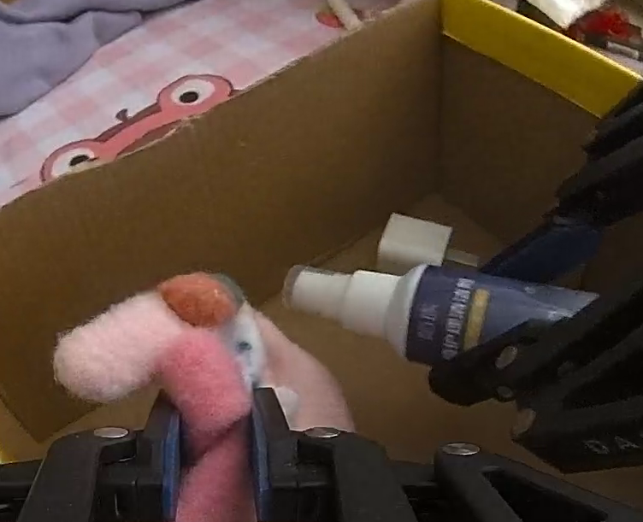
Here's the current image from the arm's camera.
> Roughly how far is the pink plush toy near column 132, row 369 from the open cardboard box near column 259, row 190 in the actual scene in centimeters? Answer in JSON.
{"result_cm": 12.0}
> Roughly how far is the purple cloth near column 45, row 37 from the bottle near column 430, row 314 in the actual scene in centimeters? Answer in JSON.
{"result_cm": 36.0}
> Roughly how far is the spot at pixel column 326, row 89 from the spot at pixel column 157, row 225 in the actual scene in centimeters? Answer in JSON.
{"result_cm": 7.8}
> Roughly how far is the spot at pixel column 164, row 484 from the spot at pixel column 200, row 492 in the actual scene in centimeters? Answer in JSON.
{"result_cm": 2.5}
> Roughly how far is the spot at pixel column 424, row 372 from the spot at pixel column 268, row 278 in the actual scene in centimeters? Answer in JSON.
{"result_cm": 7.7}
